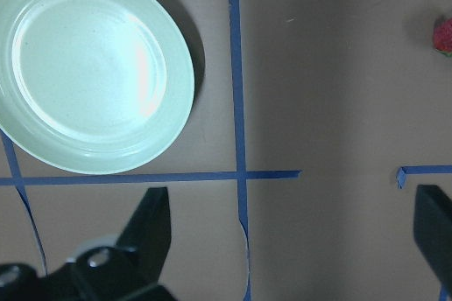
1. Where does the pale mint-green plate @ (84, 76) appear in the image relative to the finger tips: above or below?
above
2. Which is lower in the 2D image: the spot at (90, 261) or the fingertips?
the spot at (90, 261)
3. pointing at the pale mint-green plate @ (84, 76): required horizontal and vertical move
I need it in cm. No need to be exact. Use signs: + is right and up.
[-19, +1]
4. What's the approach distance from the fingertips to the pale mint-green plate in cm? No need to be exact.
23
